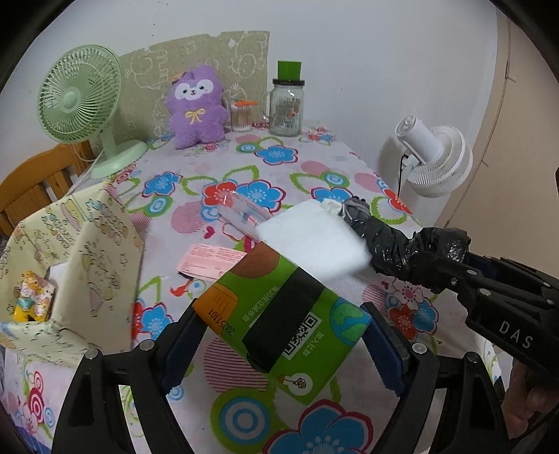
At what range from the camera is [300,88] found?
38.1cm

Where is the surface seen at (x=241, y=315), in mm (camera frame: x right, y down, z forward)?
(-18, 32, 92)

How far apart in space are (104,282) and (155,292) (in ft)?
0.21

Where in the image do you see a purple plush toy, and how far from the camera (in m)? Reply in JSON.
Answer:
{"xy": [196, 105], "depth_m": 0.368}

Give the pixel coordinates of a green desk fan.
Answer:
[84,101]

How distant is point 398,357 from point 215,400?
0.448ft

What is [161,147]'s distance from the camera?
0.43 meters

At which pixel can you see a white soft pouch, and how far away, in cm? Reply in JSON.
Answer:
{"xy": [314, 244], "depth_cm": 16.9}

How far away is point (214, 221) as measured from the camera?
0.26m

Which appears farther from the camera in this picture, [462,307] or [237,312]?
[462,307]

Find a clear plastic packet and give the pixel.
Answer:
[245,210]

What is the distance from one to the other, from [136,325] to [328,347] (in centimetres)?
18.0

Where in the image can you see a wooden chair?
[31,182]

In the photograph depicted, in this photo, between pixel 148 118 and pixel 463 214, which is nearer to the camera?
pixel 148 118

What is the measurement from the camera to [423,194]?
59.2 cm

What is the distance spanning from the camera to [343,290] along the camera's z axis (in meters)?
0.20

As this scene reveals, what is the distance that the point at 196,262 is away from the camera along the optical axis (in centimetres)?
20.7

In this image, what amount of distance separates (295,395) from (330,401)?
0.09m

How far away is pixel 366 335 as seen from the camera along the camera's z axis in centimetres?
9.5

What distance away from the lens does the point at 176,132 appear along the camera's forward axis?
38.8 centimetres

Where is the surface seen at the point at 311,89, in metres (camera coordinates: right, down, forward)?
(0.085, -0.444, 0.497)

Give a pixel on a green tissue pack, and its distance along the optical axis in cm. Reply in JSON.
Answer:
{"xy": [283, 321], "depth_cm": 9.1}

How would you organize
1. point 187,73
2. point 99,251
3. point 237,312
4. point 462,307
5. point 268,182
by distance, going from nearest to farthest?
point 237,312 < point 99,251 < point 462,307 < point 268,182 < point 187,73
